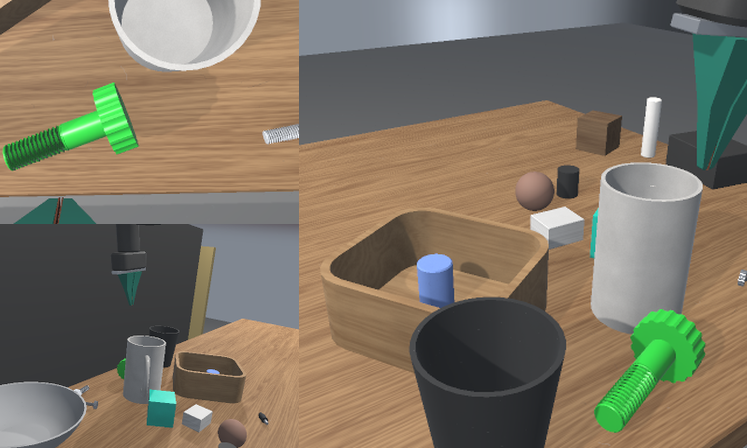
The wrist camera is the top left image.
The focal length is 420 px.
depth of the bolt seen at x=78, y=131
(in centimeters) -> 28.9
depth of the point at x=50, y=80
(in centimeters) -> 31.8
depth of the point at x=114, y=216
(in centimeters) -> 100.0
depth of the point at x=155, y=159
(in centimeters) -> 32.6
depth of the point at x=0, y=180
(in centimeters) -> 32.4
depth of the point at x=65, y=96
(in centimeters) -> 32.0
